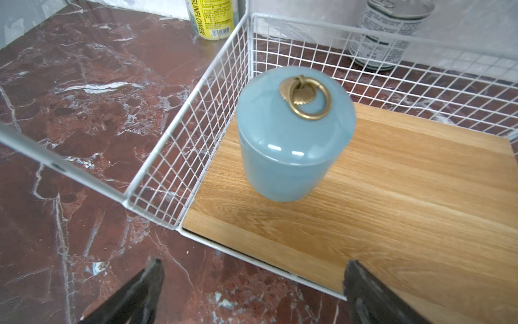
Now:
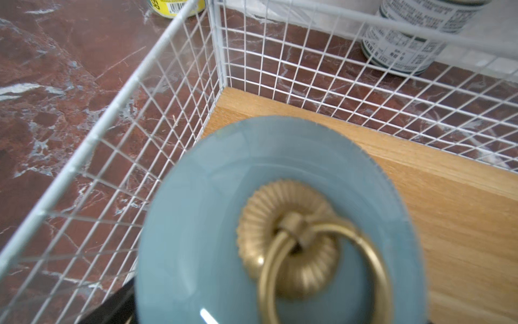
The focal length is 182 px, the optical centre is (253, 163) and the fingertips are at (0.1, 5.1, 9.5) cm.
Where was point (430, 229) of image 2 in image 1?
[394, 158]
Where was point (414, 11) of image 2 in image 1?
[377, 25]
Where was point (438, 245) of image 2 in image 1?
[399, 167]
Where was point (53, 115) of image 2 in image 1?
[138, 100]
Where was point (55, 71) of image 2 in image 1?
[137, 74]
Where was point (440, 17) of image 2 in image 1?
[394, 28]
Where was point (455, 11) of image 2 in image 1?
[402, 24]
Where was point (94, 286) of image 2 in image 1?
[174, 194]
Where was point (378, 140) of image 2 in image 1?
[358, 108]
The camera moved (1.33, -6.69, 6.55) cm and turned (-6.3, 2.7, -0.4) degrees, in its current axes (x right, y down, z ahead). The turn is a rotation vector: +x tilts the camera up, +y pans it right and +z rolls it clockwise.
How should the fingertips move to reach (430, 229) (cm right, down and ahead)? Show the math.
Same point in image 1: (394, 158)
Lens distortion: small
Without the rotation = (394, 158) rotated by (6.3, -2.7, 0.4) degrees = (382, 139)
Disparity in y = 139 - 229 = -90 px
Pixels from centre = 139 - 163 = -24 px
Depth = (focal length · move down - pixels from centre · move ahead) / disparity = (182 · (-6.69) - (-24) · 6.55) / (-90) = (-1217.58 - (-157.2)) / (-90) = -1060.38 / (-90) = 11.8 cm
Right of the camera ≈ 11.5 cm
Down from the camera ≈ 4.0 cm
From the fingertips = (right, down, depth) - fingertips = (11.5, 4.0, 11.8) - (0.1, 5.1, 9.5) = (11.4, -1.1, 2.3) cm
Would the fingertips close on that exact spot? no
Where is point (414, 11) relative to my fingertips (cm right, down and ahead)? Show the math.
Same point in image 1: (377, 25)
Lens distortion: small
Without the rotation = (377, 25) rotated by (6.3, -2.7, 0.4) degrees = (377, -3)
Disparity in x = 377 - 414 = -37 px
Pixels from centre = 377 - 253 = 124 px
Depth = (focal length · move right - pixels from centre · move ahead) / disparity = (182 · 1.33 - 124 · 6.55) / (-37) = (242.06 - 812.2) / (-37) = -570.14 / (-37) = 15.4 cm
Right of the camera ≈ 13.7 cm
Down from the camera ≈ -12.0 cm
From the fingertips = (right, down, depth) - fingertips = (13.7, -12.0, 15.4) - (0.1, 5.1, 9.5) = (13.6, -17.1, 5.9) cm
Would the fingertips close on that exact spot? no
